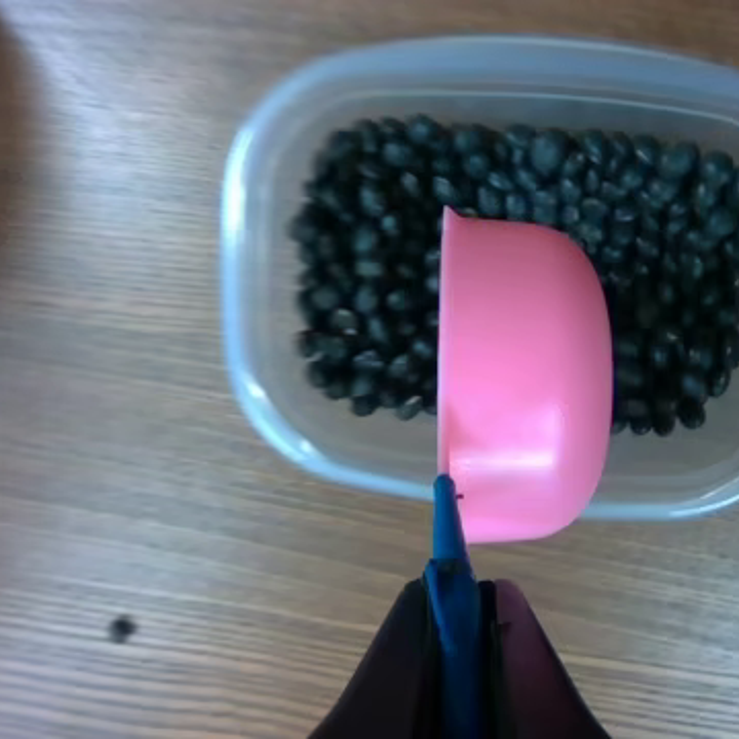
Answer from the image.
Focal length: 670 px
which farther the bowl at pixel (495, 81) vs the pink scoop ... bowl
